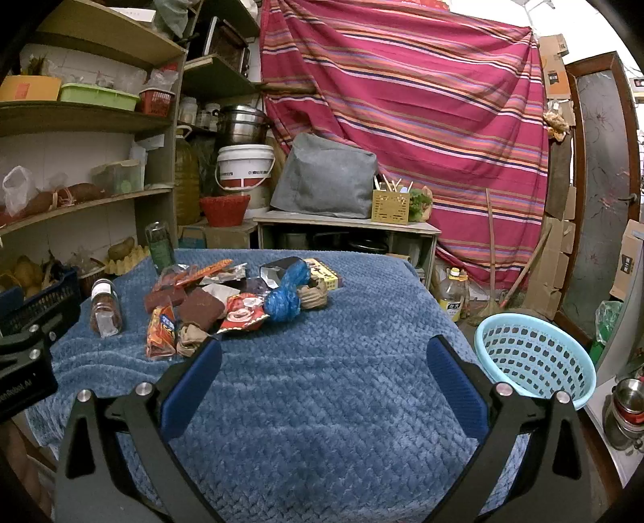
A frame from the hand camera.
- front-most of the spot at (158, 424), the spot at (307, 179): the spot at (158, 424)
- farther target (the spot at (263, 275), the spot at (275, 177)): the spot at (275, 177)
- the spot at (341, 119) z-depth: 115.8 centimetres
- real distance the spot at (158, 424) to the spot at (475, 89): 161.9 centimetres
